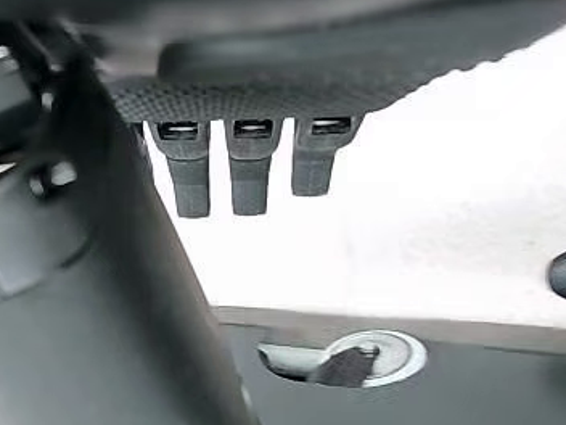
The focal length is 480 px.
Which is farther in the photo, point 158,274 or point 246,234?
point 246,234

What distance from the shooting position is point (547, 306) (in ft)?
2.065

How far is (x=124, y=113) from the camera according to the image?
0.307 ft

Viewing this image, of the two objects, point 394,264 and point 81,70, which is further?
point 394,264

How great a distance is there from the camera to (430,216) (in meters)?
0.639

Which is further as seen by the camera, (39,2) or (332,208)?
(332,208)

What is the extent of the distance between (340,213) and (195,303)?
0.608 metres

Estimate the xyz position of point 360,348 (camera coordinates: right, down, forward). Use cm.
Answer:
(10.4, 18.6, 68.0)

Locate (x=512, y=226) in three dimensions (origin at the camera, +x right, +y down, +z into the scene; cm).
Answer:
(25.4, 1.8, 61.4)

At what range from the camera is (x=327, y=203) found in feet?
2.220

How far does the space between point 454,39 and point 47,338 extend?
63mm

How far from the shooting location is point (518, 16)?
66 mm

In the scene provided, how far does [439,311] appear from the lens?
67.2 centimetres

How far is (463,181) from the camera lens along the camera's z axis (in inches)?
24.23

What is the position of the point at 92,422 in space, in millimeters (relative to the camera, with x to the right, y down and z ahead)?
(-25, 28, 59)

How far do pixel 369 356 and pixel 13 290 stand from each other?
25.78 inches

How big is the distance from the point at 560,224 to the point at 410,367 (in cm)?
22.7

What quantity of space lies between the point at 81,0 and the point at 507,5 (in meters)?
0.048

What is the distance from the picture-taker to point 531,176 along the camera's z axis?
592mm

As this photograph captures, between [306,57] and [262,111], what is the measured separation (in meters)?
0.031

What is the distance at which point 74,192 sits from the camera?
0.053m
